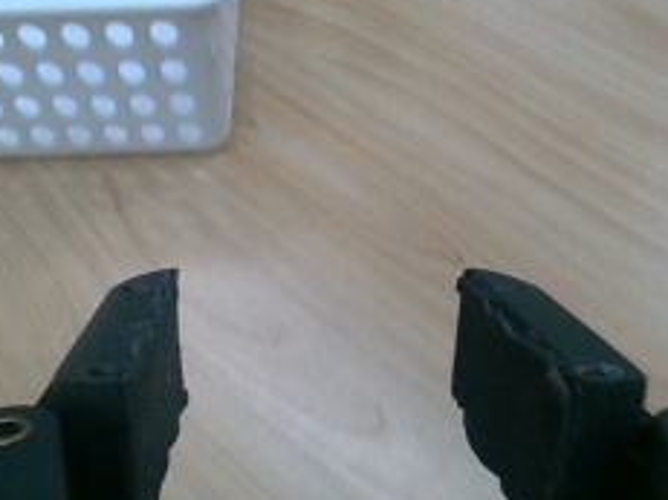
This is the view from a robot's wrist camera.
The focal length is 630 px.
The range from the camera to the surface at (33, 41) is 198mm.
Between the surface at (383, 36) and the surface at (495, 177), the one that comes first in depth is the surface at (495, 177).
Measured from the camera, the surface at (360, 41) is 283mm away.
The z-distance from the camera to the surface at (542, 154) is 248mm.
